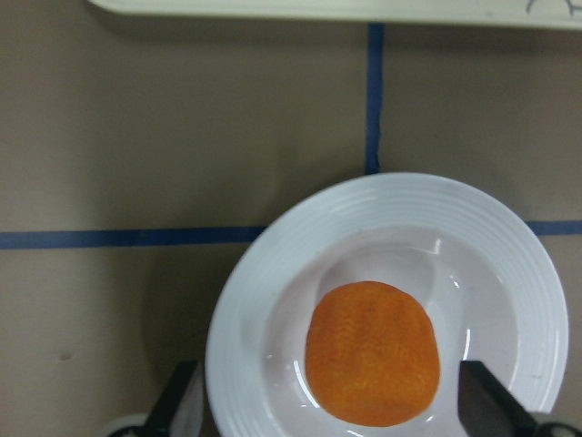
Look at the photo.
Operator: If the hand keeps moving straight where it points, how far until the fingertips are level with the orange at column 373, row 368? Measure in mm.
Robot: Still 36 mm.
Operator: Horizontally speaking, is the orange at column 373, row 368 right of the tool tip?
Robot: yes
